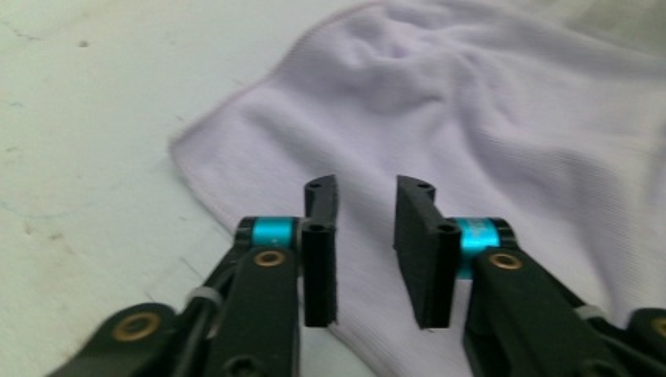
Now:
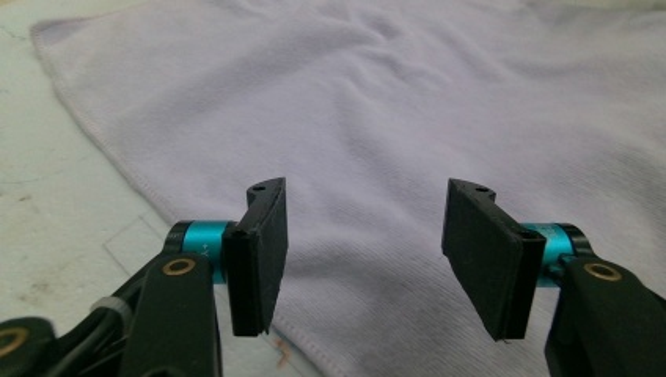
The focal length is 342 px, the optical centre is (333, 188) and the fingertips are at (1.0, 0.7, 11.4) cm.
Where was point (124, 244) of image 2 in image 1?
[169, 292]
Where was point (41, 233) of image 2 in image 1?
[78, 278]
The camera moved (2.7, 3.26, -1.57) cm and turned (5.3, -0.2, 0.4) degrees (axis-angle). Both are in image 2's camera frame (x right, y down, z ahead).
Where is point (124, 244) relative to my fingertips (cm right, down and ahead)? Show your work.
Same point in image 1: (169, 292)
Lens distortion: small
Corrected for the turn = (169, 292) rotated by (-5.3, 0.2, -0.4) degrees = (166, 329)
Shift in y = 329 - 244 = 85 px
Pixels from centre = 329 - 188 = 141 px
Depth = (focal length * move down - pixels from centre * move ahead) / shift = (342 * 3.26 - 141 * (-1.57)) / 85 = (1114.92 - (-221.37)) / 85 = 1336.29 / 85 = 15.7 cm
Right of the camera = (x - centre x) * depth / focal length = (124 - 333) * 15.7 / 342 = -9.6 cm
Down from the camera = (y - centre y) * depth / focal length = (244 - 188) * 15.7 / 342 = 2.6 cm
From the fingertips = (right, down, depth) - fingertips = (-9.6, 2.6, 15.7) - (1.0, 0.7, 11.4) = (-10.6, 1.9, 4.3) cm
Would closing now pinch that exact spot? no
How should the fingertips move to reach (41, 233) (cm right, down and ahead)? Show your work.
Same point in image 1: (78, 278)
Lens distortion: small
Corrected for the turn = (78, 278) rotated by (-5.3, 0.2, -0.4) degrees = (73, 314)
Shift in y = 314 - 233 = 81 px
Pixels from centre = 314 - 188 = 126 px
Depth = (focal length * move down - pixels from centre * move ahead) / shift = (342 * 3.26 - 126 * (-1.57)) / 81 = (1114.92 - (-197.82)) / 81 = 1312.74 / 81 = 16.2 cm
Right of the camera ~ -14.0 cm
Down from the camera ~ 2.1 cm
From the fingertips = (right, down, depth) - fingertips = (-14.0, 2.1, 16.2) - (1.0, 0.7, 11.4) = (-15.0, 1.4, 4.8) cm
Would closing now pinch that exact spot? no
